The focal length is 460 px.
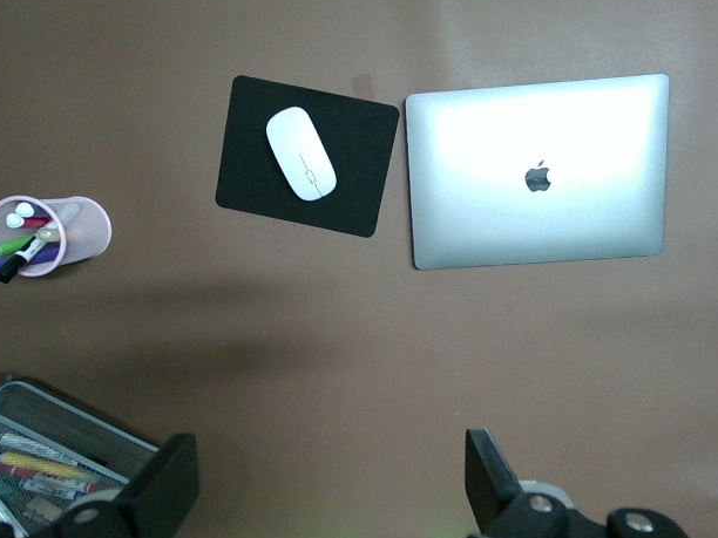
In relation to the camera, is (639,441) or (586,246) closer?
(586,246)

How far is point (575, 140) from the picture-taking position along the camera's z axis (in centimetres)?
53.1

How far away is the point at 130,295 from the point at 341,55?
411mm

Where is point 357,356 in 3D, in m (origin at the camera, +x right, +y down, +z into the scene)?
(-0.002, 0.116, 0.601)

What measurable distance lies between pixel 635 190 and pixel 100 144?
26.04 inches

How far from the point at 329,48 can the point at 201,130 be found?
18.5 cm

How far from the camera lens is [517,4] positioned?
51.5cm

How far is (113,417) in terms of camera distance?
25.14 inches

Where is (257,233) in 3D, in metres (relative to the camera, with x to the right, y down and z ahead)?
(-0.129, -0.045, 0.581)

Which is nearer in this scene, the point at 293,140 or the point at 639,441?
the point at 293,140

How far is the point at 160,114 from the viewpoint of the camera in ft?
1.845

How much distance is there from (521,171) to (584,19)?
0.601 feet

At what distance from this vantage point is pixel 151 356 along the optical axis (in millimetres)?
619

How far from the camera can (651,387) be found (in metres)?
0.582

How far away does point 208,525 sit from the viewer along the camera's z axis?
2.163ft

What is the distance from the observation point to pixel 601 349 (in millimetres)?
578
